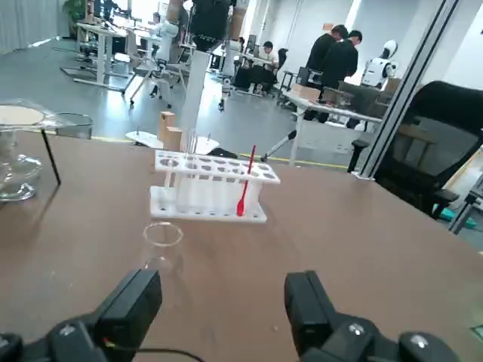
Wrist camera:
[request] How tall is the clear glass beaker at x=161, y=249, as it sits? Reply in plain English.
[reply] It stands 5.9 centimeters high.
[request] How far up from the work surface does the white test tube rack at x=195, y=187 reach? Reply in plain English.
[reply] It stands 9.6 centimeters high.
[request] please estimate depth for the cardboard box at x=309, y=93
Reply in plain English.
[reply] That's 257.3 centimeters.
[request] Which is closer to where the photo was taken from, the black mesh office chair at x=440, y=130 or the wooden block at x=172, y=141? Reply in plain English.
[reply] Should be the black mesh office chair.
